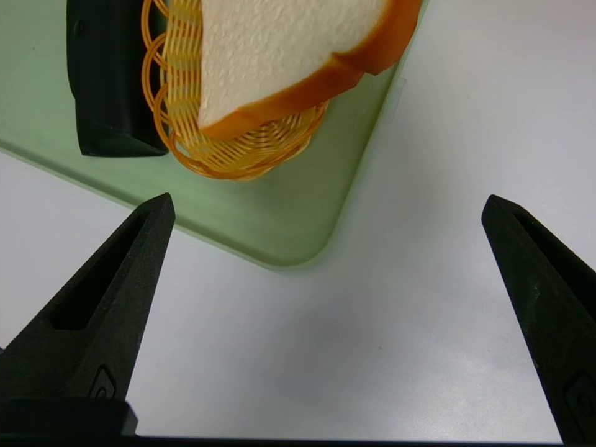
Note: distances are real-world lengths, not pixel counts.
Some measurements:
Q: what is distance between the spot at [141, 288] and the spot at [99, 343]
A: approx. 0.9 inches
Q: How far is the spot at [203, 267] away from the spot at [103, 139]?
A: approx. 4.5 inches
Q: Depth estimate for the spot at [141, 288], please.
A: approx. 3.7 inches
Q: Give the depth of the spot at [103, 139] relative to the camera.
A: approx. 10.9 inches
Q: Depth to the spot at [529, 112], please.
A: approx. 9.2 inches
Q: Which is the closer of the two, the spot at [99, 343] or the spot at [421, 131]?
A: the spot at [99, 343]
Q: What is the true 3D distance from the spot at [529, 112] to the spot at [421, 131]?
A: approx. 2.4 inches
